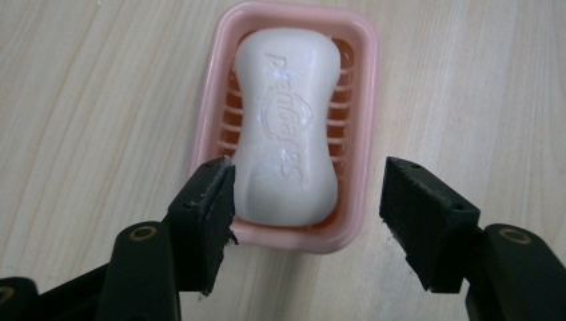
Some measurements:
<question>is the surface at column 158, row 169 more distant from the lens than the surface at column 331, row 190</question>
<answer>yep</answer>
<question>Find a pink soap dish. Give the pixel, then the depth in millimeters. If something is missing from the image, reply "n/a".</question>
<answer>column 366, row 80, 142 millimeters</answer>
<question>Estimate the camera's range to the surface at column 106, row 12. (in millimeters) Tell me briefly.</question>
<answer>Around 187 millimeters.</answer>
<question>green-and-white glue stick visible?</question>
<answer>nope</answer>
